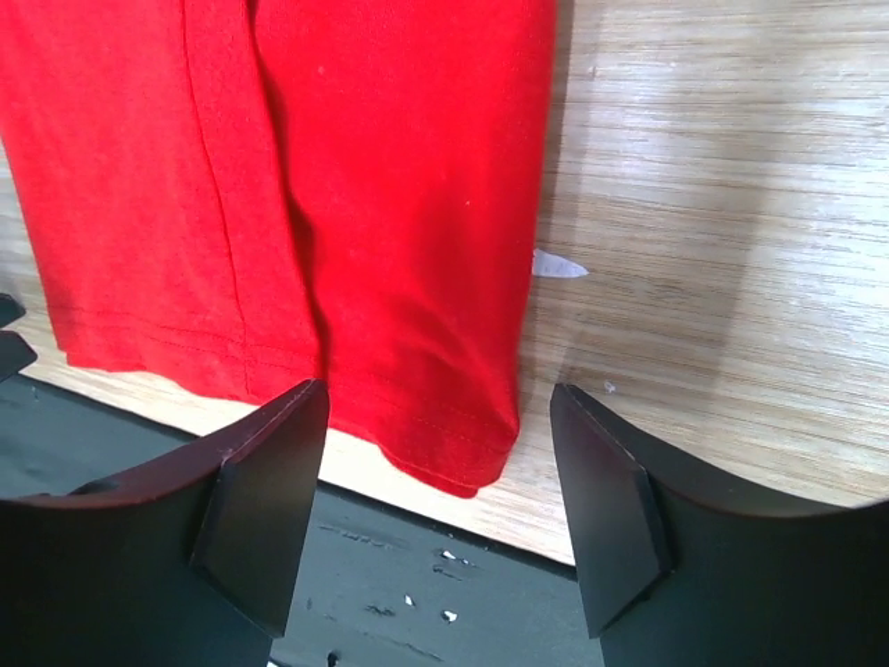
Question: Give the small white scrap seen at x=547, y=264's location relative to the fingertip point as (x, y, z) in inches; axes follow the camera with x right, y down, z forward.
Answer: (1.1, -1.4, -0.3)

